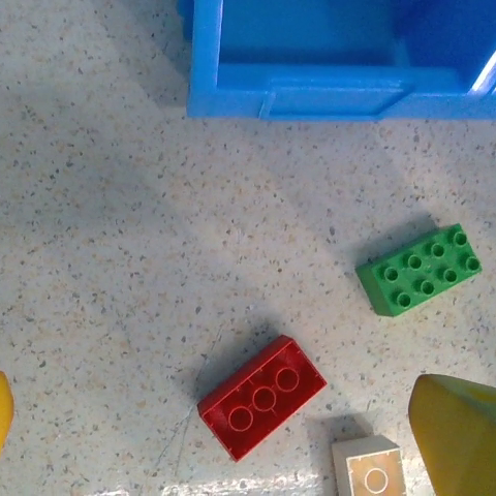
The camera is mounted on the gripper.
**Told to pick the object farther right in the photo, which should the robot choose: the green lego at (408,276) or the red lego at (278,381)?**
the green lego

**Hooking the green lego at (408,276) and towing it rightward across the picture would take it which way, away from the centre or toward the centre?**
away from the centre

**Using top-left origin pixel coordinates, which of the red lego at (278,381) or the green lego at (408,276) has the maximum vertical coordinate?**
the red lego

